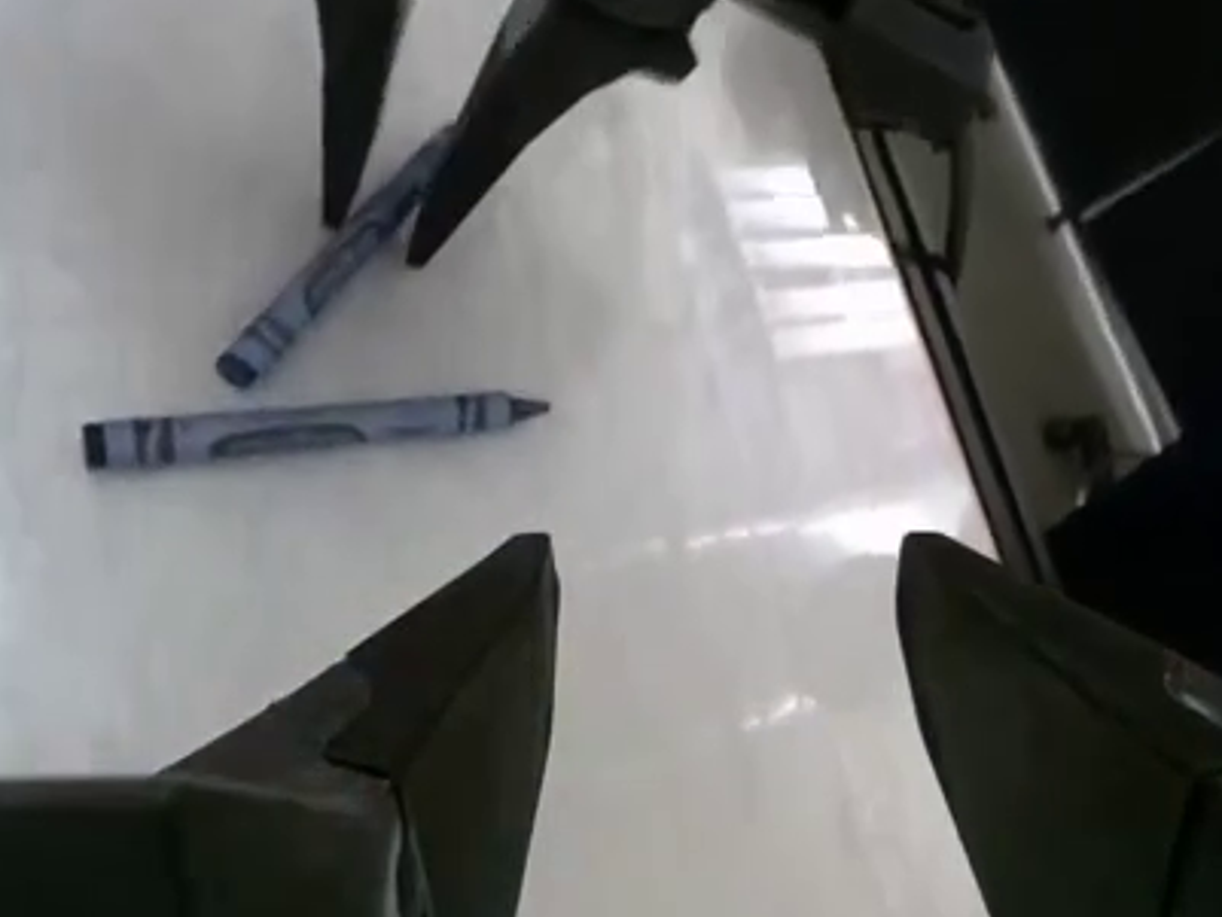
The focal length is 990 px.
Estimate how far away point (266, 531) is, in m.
0.196
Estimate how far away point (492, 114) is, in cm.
18.9
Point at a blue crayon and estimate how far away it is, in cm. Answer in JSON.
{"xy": [205, 437], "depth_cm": 19.6}
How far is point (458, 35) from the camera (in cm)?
27.6
